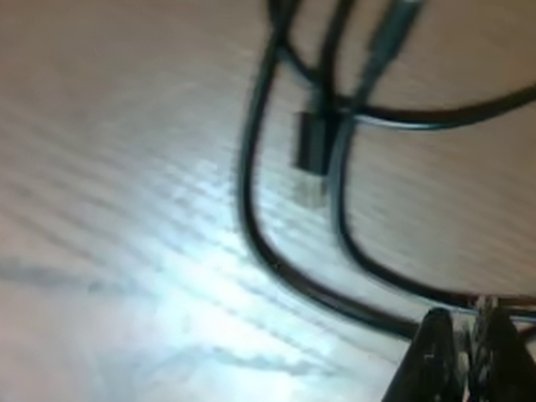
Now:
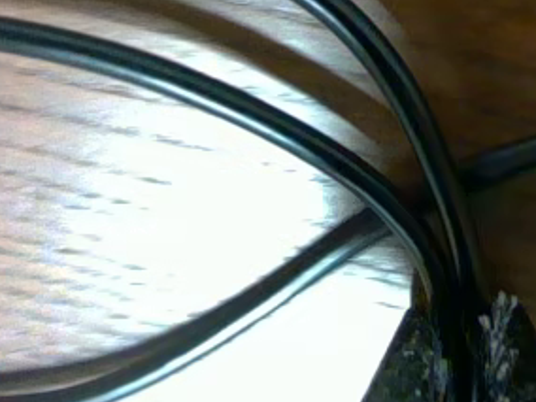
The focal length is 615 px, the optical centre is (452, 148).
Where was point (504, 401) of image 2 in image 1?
on the gripper
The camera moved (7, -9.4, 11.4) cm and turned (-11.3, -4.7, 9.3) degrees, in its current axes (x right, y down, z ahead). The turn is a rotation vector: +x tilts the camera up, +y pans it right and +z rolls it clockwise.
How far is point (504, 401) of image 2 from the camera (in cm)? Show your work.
Match in image 1: it moves with the camera, so can't triangulate
Estimated depth ≈ 7.2 cm
